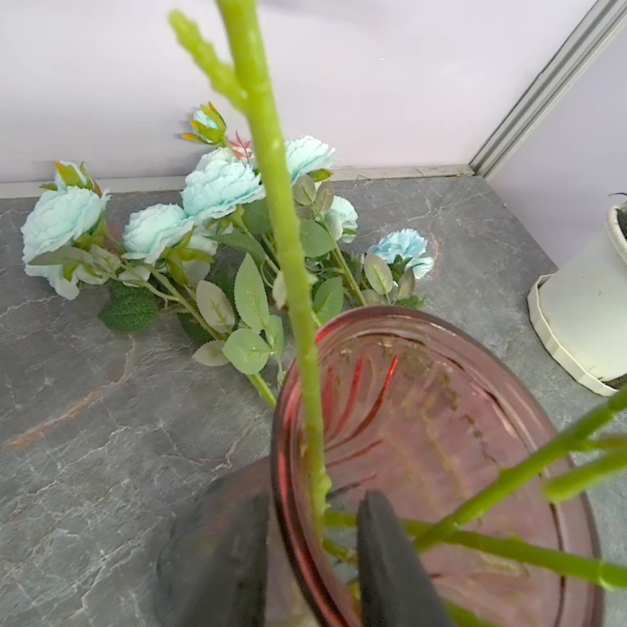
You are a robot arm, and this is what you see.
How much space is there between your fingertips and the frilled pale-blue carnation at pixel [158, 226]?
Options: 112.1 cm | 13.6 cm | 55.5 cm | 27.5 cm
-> 27.5 cm
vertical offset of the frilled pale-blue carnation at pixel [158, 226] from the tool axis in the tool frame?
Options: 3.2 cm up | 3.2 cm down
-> 3.2 cm down
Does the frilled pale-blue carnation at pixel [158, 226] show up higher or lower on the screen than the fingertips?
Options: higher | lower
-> higher
